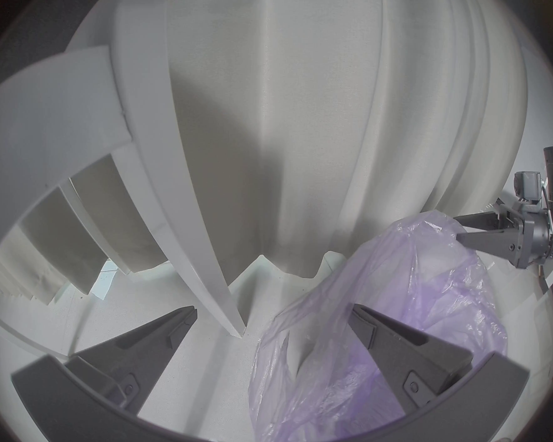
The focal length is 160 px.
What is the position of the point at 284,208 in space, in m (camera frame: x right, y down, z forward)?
(0.014, -0.021, 0.273)

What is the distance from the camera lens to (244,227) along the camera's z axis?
295 mm

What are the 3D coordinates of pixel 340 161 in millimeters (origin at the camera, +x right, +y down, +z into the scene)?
(80, -75, 190)

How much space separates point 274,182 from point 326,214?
9.5 centimetres

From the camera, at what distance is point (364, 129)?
0.520ft

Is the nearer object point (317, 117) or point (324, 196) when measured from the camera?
point (317, 117)

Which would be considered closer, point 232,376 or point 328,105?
point 328,105

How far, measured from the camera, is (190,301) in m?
0.324

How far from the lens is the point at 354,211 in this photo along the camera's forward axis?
12.94 inches

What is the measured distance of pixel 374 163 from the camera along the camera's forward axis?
26.2 centimetres

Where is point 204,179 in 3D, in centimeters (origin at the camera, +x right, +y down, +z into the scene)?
(-8.6, -5.1, 18.3)

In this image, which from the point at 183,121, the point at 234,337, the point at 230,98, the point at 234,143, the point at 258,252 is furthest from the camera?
the point at 258,252

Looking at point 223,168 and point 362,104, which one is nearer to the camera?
point 362,104

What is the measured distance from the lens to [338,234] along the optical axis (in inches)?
14.80

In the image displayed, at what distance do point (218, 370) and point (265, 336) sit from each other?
11.6cm

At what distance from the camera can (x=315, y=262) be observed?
12.66 inches

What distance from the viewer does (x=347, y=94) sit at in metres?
0.142

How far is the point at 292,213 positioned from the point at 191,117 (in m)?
0.197

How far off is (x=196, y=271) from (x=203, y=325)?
0.912 ft

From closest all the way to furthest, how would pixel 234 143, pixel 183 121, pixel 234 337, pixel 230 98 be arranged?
pixel 183 121 < pixel 230 98 < pixel 234 143 < pixel 234 337

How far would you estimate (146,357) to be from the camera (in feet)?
0.133

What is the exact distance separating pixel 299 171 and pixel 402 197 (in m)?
0.196

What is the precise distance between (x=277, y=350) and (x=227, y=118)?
0.379 meters
